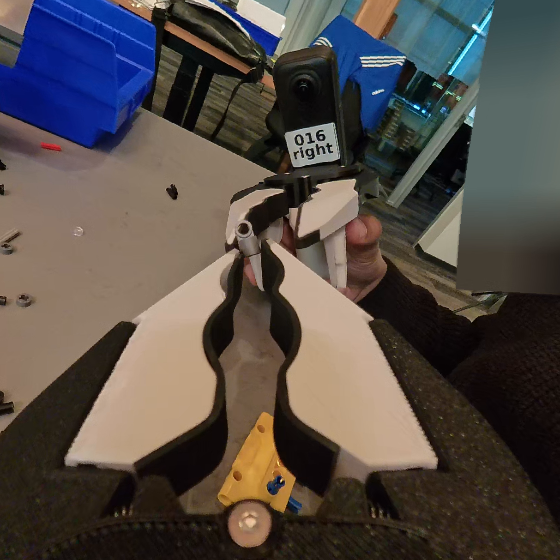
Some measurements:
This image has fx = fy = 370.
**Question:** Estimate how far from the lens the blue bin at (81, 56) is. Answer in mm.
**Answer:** 312

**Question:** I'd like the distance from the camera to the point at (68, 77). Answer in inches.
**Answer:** 12.7

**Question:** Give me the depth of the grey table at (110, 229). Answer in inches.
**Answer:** 11.3

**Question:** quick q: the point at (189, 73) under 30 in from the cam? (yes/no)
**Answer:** no

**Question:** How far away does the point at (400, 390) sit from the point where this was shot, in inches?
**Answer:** 3.1

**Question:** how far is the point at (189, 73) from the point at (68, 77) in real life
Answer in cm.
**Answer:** 137.1

